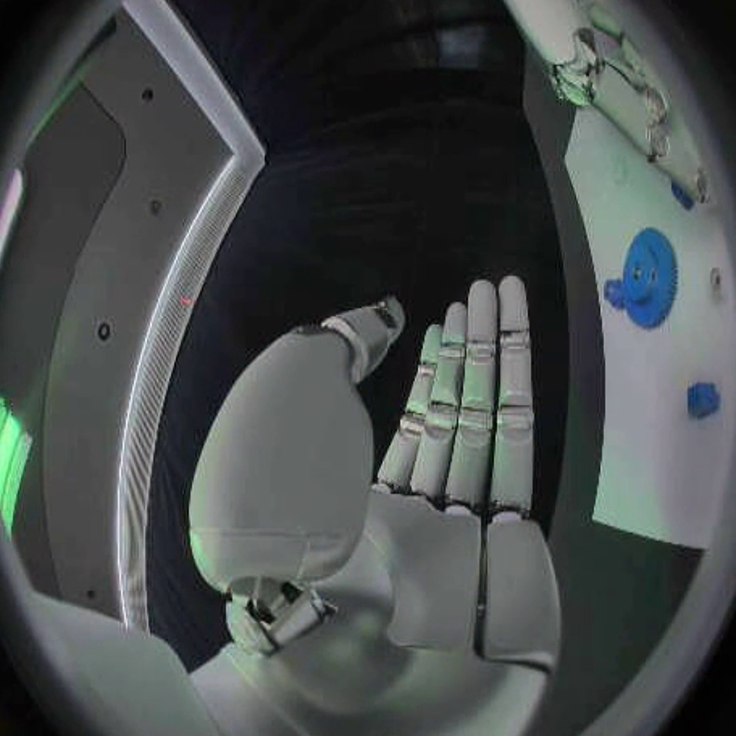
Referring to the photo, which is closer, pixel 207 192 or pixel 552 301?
pixel 552 301

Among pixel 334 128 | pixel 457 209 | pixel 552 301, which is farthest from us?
pixel 334 128

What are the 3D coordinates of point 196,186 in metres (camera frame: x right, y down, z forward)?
(-1.046, -0.891, 0.908)

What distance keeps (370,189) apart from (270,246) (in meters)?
0.494

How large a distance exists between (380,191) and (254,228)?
714 mm

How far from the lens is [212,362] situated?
0.852 metres

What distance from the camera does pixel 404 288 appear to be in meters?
0.608

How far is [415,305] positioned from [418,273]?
0.088 m

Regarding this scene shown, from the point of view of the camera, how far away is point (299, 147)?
1111mm

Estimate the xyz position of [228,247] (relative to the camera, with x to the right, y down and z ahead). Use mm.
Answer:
(-821, -570, 1063)

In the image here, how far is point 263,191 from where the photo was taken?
109.6 centimetres

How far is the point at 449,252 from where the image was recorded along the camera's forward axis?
1.907 feet

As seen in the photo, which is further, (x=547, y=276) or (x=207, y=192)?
(x=207, y=192)

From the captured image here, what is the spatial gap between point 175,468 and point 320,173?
4.631ft

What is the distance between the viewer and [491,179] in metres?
0.578

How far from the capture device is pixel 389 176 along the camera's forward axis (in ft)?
2.444

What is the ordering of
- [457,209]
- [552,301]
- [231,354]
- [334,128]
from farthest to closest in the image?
[334,128] → [231,354] → [457,209] → [552,301]

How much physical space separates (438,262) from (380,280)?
178 mm

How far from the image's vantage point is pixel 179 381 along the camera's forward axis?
938 mm

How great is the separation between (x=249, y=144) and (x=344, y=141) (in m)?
0.803

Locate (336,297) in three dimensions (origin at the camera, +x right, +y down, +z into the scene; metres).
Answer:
(-0.100, -0.181, 0.685)

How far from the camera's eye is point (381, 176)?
2.496 ft

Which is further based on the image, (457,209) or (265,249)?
(265,249)
